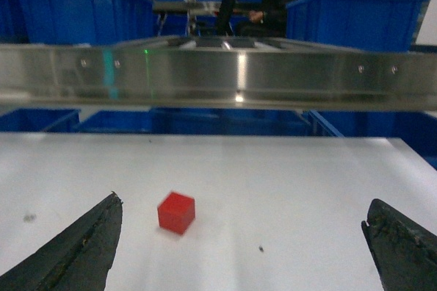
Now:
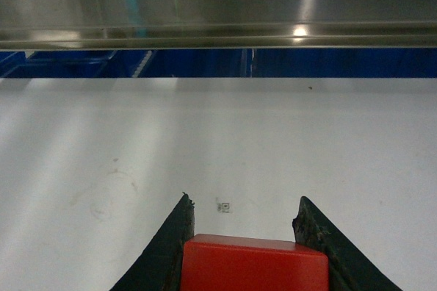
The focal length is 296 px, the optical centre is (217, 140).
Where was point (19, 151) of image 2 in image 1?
out of view
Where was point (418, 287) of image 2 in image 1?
[157, 269]
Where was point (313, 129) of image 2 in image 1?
[138, 167]
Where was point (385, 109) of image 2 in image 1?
[202, 155]
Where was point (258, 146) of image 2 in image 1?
[85, 177]
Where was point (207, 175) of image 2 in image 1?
[29, 197]
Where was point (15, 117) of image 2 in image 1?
out of view
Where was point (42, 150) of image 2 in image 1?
out of view
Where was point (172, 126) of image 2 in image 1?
[22, 164]
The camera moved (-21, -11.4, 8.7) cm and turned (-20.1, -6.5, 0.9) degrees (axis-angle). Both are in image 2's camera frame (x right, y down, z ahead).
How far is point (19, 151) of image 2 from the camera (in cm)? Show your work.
Same point in image 1: out of view, so can't triangulate
Estimated depth ≈ 41.5 cm
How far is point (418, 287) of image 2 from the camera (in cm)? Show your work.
Same point in image 1: (157, 269)
Lens distortion: small
Corrected for the turn = (157, 269) rotated by (20.1, 6.5, -0.9) degrees = (196, 157)
Disparity in x = 196 − 418 = -222 px
Pixels from centre = 196 − 217 = -21 px
Depth = (focal length × move right − pixels from centre × move ahead) / disparity = (296 × (-21) − (-21) × 8.7) / (-222) = (-6216 − (-182.7)) / (-222) = -6033.3 / (-222) = 27.2 cm
